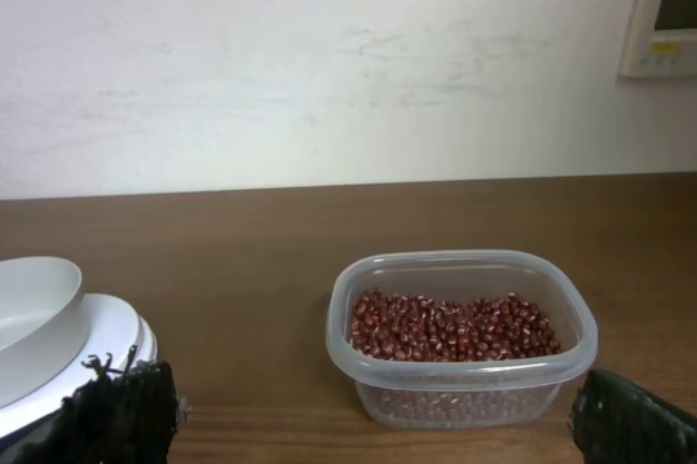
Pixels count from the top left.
The bowl at (18, 317) is on the left or the right of the end effector? Format: JSON
Answer: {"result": "left"}
What distance along the pointing axis separates the jaws from the bowl at (18, 317)? [mm] Roughly is fine. Format: JSON
Answer: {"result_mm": 186}
